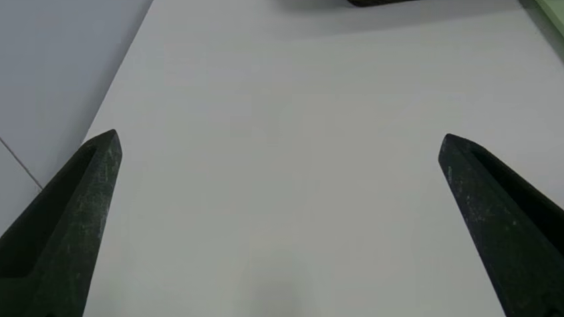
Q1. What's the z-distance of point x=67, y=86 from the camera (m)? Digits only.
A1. 0.388

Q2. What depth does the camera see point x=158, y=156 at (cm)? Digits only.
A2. 35.9

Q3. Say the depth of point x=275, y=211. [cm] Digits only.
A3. 30.1

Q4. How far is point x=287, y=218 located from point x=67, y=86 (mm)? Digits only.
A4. 248

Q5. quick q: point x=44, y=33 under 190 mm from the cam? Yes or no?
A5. no

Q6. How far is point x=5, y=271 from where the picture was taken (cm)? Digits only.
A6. 7.2

